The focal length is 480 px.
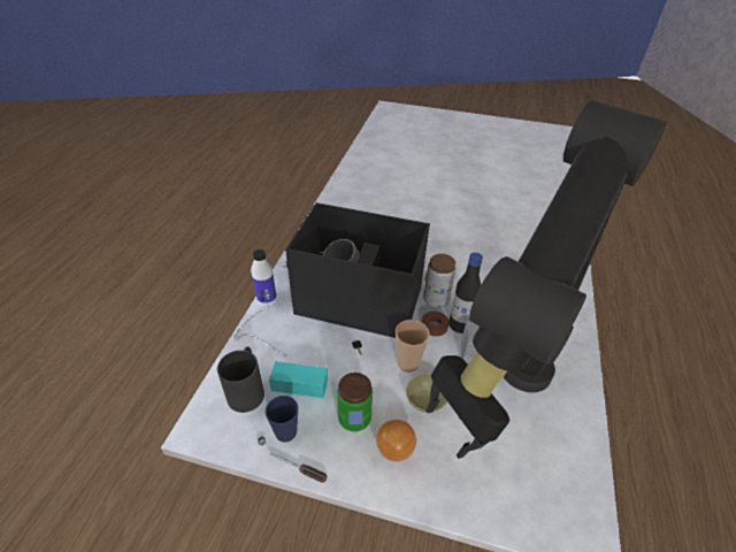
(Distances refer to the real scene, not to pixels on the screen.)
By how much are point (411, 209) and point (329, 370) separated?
0.697 m

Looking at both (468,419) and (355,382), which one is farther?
(355,382)

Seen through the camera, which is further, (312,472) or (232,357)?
(232,357)

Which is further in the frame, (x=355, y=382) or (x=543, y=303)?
(x=355, y=382)

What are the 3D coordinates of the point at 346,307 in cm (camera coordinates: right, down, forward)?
(-5.2, 7.7, 116.2)

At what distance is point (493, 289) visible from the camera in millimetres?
542

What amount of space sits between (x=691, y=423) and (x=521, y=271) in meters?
1.842

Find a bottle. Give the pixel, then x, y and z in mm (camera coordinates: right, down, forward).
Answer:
[263,280], at (-260, 10, 1189)

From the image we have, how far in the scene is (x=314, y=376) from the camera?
104.3 centimetres

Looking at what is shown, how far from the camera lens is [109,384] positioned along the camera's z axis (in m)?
1.963

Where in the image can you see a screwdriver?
(305, 469)

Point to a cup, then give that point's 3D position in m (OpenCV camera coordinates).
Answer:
[282,414], at (-0.178, 0.289, 0.990)

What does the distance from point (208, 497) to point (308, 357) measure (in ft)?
2.829

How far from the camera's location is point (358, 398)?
92.1 centimetres

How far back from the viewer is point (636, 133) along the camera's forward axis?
2.033ft

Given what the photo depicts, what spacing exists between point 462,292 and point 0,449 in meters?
1.802

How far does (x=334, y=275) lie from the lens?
110.0 cm

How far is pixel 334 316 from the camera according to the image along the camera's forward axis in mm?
1199

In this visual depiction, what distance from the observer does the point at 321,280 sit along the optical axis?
3.682 feet

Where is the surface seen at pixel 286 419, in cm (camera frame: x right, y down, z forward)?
(-17.1, 30.2, 100.1)

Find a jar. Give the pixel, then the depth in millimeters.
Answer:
(354, 401), 922 millimeters
